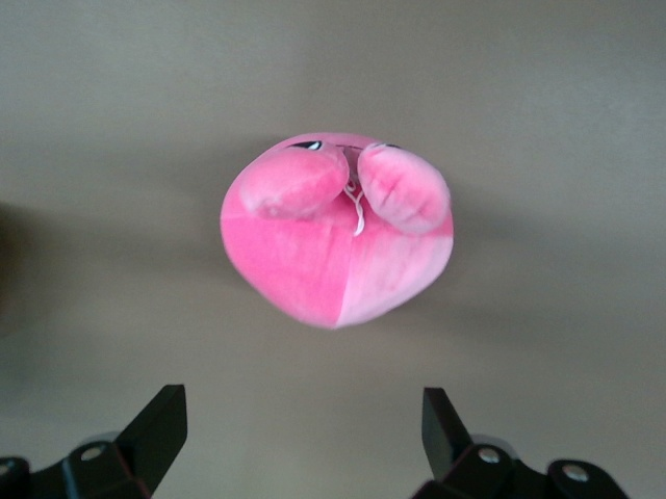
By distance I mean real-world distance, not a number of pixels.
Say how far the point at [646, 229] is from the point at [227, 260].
411 mm
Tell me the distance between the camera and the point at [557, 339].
423 mm
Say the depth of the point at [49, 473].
106 mm
